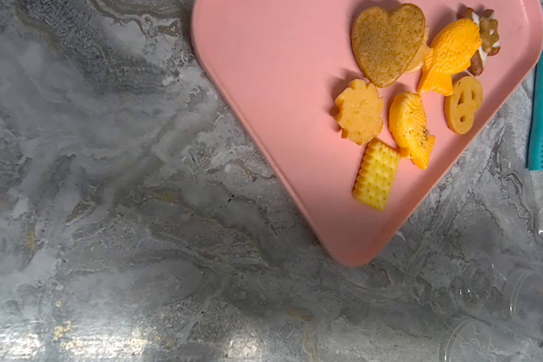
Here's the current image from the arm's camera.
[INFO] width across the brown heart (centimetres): 5
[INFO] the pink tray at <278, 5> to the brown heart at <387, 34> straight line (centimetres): 8
